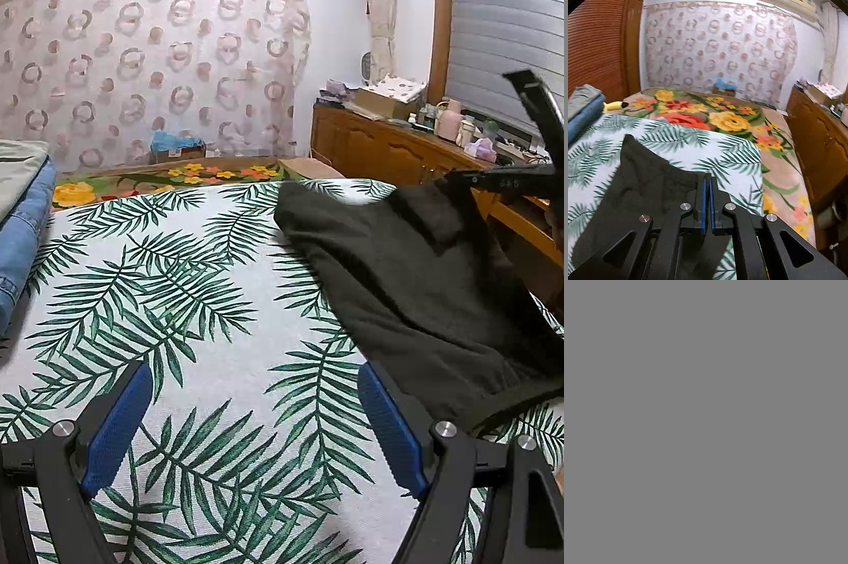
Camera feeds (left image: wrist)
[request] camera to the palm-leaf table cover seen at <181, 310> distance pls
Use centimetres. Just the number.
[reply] 22.9
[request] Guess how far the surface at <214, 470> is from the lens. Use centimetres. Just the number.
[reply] 13.9
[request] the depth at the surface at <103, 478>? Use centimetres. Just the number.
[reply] 5.9
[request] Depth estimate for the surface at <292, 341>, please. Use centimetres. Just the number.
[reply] 21.8
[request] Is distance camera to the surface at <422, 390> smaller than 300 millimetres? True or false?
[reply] True.
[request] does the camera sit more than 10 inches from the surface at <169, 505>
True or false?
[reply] False.
